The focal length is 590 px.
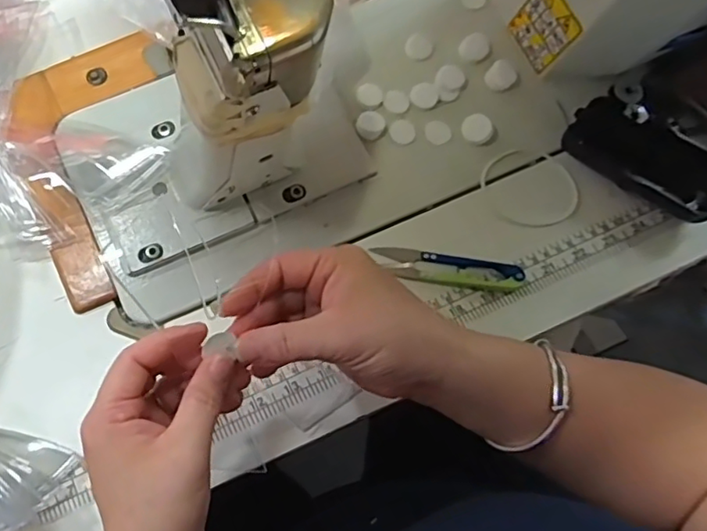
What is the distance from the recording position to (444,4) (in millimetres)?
512

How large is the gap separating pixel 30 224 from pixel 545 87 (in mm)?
409

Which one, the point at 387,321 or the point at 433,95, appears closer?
the point at 387,321

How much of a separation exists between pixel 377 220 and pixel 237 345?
7.32 inches

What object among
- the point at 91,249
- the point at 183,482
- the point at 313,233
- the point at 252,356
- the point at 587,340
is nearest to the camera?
the point at 183,482

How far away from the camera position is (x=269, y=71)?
0.913 ft

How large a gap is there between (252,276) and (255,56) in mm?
115

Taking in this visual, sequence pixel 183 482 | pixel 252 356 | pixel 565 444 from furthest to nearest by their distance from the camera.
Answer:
pixel 565 444, pixel 252 356, pixel 183 482

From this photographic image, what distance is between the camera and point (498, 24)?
51.1 cm

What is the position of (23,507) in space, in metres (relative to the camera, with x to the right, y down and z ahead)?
(-0.194, 0.143, 0.318)

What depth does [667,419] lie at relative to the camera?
362mm

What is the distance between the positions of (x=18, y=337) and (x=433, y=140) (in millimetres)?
344

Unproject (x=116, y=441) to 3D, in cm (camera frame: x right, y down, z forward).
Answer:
(-11.6, 8.6, 27.3)

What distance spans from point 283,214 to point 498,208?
0.162 meters

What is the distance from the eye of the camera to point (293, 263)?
32.6cm

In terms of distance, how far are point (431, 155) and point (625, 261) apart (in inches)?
6.06

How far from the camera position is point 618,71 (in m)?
0.509

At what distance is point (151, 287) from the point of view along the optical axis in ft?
1.325

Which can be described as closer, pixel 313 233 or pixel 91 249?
pixel 91 249

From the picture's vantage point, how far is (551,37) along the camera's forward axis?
0.478 meters

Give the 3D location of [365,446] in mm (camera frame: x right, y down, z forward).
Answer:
(8, 192, 651)

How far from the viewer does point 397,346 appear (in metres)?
0.311

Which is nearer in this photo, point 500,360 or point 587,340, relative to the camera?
point 500,360
